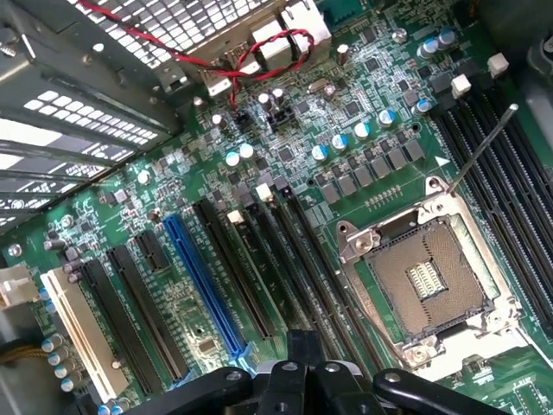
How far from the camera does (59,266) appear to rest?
21.7cm

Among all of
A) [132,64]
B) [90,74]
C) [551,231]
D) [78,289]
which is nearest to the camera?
[90,74]

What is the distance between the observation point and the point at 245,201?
0.605ft

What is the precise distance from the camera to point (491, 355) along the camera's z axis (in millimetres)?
179

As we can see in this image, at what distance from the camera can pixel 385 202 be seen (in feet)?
0.641

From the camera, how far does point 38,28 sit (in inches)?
4.21

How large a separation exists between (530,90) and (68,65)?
0.714 feet

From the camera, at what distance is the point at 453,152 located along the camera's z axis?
0.187 metres

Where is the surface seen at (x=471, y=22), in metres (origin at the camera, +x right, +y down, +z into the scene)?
(0.109, -0.105, 0.187)

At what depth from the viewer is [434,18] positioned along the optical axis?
0.189 m

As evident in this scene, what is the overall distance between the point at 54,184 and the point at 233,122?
108 mm

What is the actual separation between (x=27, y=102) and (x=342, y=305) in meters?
0.173

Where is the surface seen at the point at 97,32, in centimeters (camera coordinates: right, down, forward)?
(-6.7, -6.7, 12.7)

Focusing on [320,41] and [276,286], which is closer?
[320,41]

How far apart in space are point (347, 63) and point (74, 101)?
0.467ft

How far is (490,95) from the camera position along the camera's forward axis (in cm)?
18.4

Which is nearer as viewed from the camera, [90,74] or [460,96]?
[90,74]

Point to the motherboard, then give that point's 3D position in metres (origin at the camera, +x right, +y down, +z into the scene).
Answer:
(346, 139), at (0.039, -0.040, 0.188)
